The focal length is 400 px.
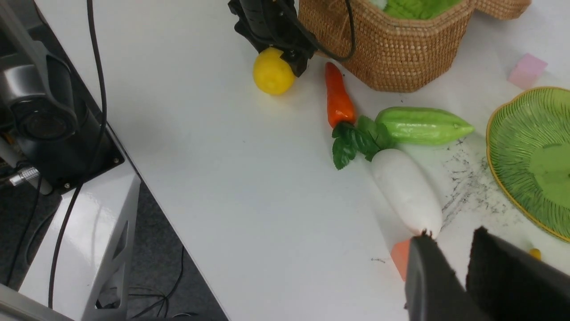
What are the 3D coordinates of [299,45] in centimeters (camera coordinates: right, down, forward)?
(0.8, -16.4, 54.0)

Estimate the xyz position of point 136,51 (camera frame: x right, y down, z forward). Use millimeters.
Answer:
(-275, -203, 710)

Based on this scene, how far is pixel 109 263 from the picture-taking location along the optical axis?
569mm

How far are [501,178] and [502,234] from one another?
0.254ft

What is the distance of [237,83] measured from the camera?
66.0 centimetres

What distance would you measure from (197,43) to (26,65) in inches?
13.15

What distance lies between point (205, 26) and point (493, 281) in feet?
2.374

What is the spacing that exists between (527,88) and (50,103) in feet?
2.150

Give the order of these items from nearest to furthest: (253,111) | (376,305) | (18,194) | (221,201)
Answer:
(376,305) → (221,201) → (253,111) → (18,194)

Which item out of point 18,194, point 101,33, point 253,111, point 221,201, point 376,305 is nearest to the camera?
point 376,305

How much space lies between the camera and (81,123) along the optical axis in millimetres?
495

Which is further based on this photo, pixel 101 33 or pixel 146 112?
pixel 101 33

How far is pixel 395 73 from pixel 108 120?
44.0cm

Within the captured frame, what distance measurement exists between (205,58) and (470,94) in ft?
1.439

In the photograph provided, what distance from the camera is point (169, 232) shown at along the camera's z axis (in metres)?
1.317

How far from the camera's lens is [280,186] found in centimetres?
55.1

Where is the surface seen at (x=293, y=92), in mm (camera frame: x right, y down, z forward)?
(0, -120, 644)

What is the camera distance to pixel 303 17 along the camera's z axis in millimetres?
671

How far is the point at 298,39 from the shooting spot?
1.772ft

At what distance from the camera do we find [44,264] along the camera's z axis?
0.518 meters

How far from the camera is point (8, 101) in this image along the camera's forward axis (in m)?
0.425

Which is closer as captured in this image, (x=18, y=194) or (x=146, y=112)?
(x=146, y=112)

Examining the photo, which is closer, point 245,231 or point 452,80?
point 245,231
